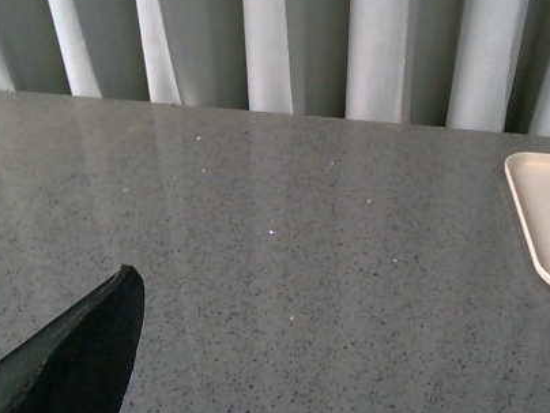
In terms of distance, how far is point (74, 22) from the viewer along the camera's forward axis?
67.6 centimetres

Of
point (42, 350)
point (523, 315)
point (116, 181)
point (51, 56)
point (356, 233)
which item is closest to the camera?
point (42, 350)

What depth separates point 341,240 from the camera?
488mm

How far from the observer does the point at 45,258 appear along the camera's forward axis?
480mm

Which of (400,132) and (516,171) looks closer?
(516,171)

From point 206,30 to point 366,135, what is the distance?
0.24 meters

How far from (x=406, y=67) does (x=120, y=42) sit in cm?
37.7

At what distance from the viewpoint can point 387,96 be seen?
2.159 feet

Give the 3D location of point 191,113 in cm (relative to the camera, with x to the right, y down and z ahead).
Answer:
(-10.8, -12.1, 71.1)

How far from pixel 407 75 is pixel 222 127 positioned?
0.771 feet

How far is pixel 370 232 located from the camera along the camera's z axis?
0.50 metres

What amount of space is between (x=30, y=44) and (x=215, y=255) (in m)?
0.49

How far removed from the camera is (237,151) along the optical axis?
626mm

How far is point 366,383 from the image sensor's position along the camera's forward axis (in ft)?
1.19

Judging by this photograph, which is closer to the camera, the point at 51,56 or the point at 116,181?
the point at 116,181

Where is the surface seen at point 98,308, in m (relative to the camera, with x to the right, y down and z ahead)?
(-0.027, 0.016, 0.086)

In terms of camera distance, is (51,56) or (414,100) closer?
(414,100)

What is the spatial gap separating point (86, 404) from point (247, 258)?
38.7cm

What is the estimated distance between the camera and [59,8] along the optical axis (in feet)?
2.20

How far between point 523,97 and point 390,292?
37.5cm

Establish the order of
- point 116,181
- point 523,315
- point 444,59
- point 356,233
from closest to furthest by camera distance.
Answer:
point 523,315, point 356,233, point 116,181, point 444,59

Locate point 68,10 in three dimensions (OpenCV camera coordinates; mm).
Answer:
(-252, -241, 665)

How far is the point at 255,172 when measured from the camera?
58.8 cm
